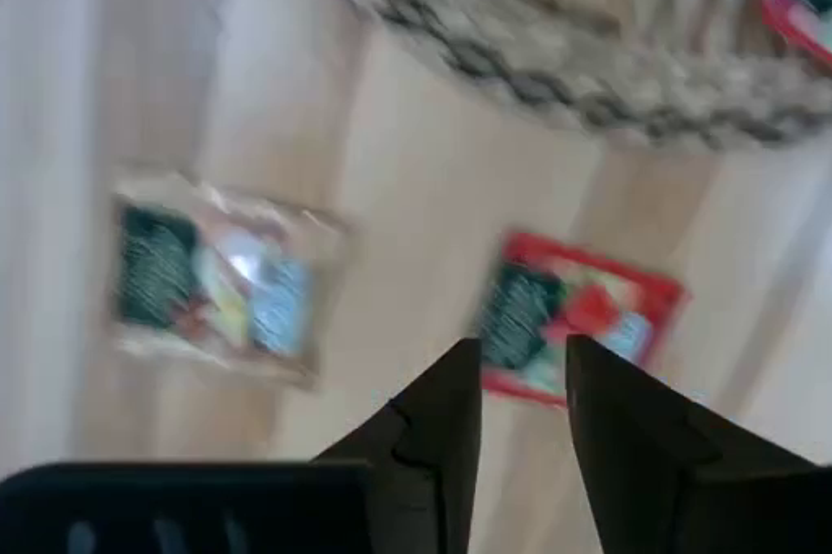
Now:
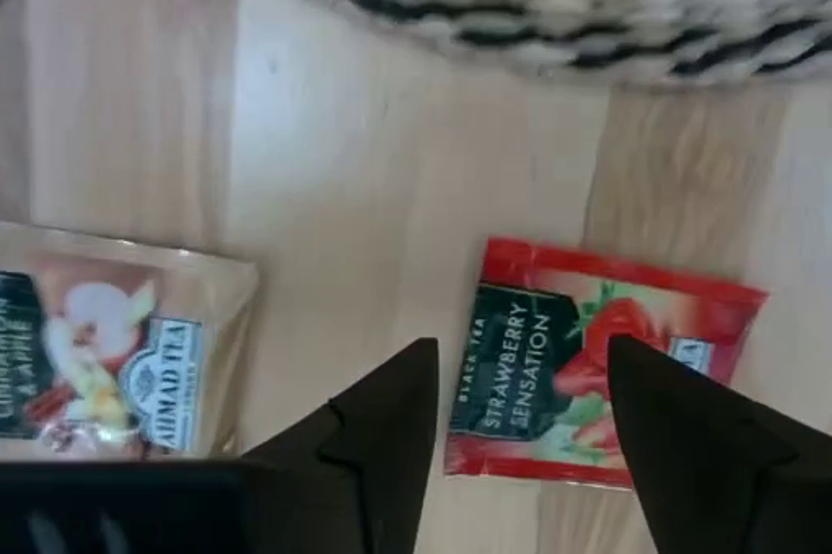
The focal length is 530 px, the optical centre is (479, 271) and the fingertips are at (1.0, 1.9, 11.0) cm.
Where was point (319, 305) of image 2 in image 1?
[389, 261]
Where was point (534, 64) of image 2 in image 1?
[557, 117]
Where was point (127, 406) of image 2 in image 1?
[247, 316]
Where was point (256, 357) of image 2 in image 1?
[340, 293]
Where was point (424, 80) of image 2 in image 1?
[481, 117]
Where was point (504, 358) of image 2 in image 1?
[509, 312]
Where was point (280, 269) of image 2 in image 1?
[365, 233]
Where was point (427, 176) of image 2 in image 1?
[474, 181]
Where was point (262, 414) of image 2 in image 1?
[338, 333]
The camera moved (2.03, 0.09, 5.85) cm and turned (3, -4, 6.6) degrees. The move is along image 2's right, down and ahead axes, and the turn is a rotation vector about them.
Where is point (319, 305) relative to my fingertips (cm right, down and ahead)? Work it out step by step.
Same point in image 1: (389, 261)
Lens distortion: small
Corrected for the turn = (389, 261) rotated by (-3, 4, -6.6) degrees = (428, 297)
Disparity in x = 428 - 319 = 109 px
Pixels from centre = 428 - 479 = -51 px
Depth = (focal length * move right - pixels from centre * move ahead) / disparity = (530 * 2.03 - (-51) * 5.85) / 109 = (1075.9 - (-298.35)) / 109 = 1374.25 / 109 = 12.6 cm
Right of the camera = (x - centre x) * depth / focal length = (319 - 479) * 12.6 / 530 = -3.8 cm
Down from the camera = (y - centre y) * depth / focal length = (305 - 271) * 12.6 / 530 = 0.8 cm
From the fingertips = (right, down, depth) - fingertips = (-3.8, 0.8, 12.6) - (1.0, 1.9, 11.0) = (-4.8, -1.1, 1.6) cm
Between the fingers? no
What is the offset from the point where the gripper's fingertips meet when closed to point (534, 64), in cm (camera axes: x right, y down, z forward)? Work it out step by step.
Same point in image 1: (557, 117)
Lens distortion: small
Corrected for the turn = (557, 117) rotated by (-3, 4, -6.6) degrees = (577, 135)
Disparity in y = 135 - 64 = 71 px
Pixels from centre = 135 - 271 = -136 px
Depth = (focal length * move down - pixels from centre * move ahead) / disparity = (530 * 0.09 - (-136) * 5.85) / 71 = (47.7 - (-795.6)) / 71 = 843.3 / 71 = 11.9 cm
Right of the camera = (x - centre x) * depth / focal length = (534 - 479) * 11.9 / 530 = 1.2 cm
Down from the camera = (y - centre y) * depth / focal length = (64 - 271) * 11.9 / 530 = -4.6 cm
From the fingertips = (right, down, depth) - fingertips = (1.2, -4.6, 11.9) - (1.0, 1.9, 11.0) = (0.2, -6.5, 0.9) cm
Between the fingers? no
